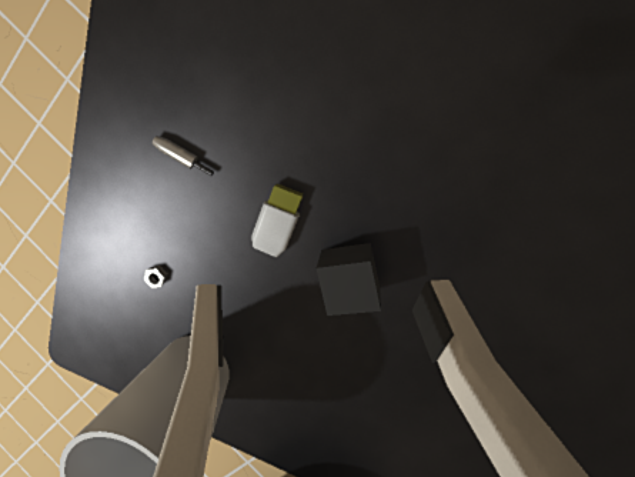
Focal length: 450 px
The plug seen at (277, 220) is how far from the camera? Roughly is fine.
Looks like 264 millimeters.
What's the distance between the cube seen at (348, 280) and the nut seen at (153, 280)? Roughly is fine.
That's roughly 134 millimeters.
Is distance camera to the nut seen at (153, 280) smaller than 200 millimeters?
no
Check: the cup seen at (116, 466) nearer than 200 millimeters to camera?
no
